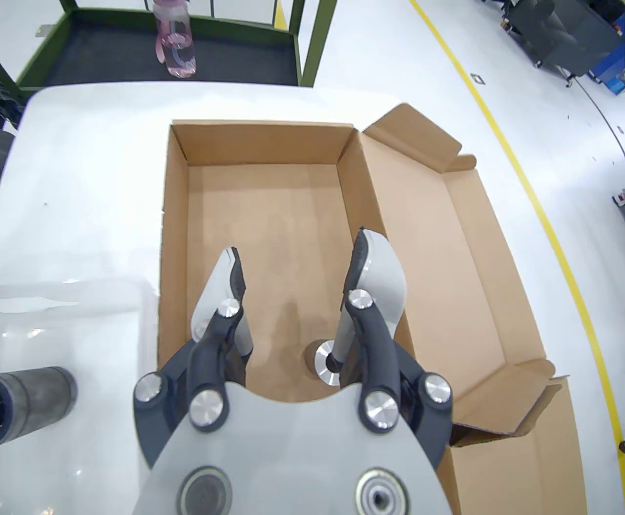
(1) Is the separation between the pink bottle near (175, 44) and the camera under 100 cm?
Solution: Yes
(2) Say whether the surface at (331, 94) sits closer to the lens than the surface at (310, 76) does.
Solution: Yes
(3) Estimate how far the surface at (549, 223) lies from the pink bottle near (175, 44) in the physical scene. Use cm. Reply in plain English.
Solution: As the crow flies, the pink bottle near (175, 44) to the surface at (549, 223) is 200 cm.
